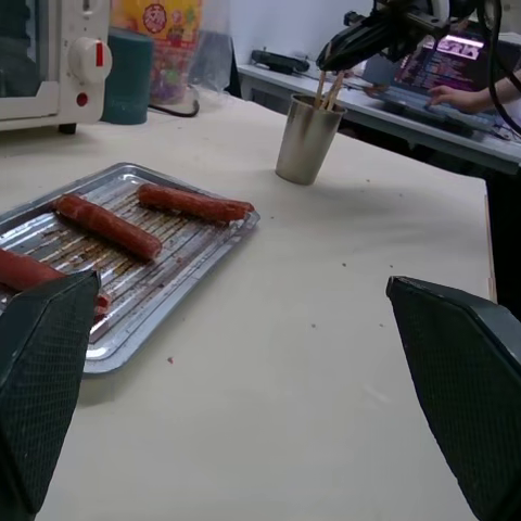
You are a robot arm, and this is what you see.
Horizontally in the photo, is the path from the shiny ridged steel tray at column 145, row 290 to the cup to the right or to the left?
right
In this wrist-camera image, is the cup closer to the camera than the shiny ridged steel tray at column 145, row 290 or farther from it?
farther
Direction in the image for moving the shiny ridged steel tray at column 145, row 290 to the cup? Answer up or down.
up
Would the robot find the cup too wide for its fingers, which open to 3.8 inches? (yes/no)
no
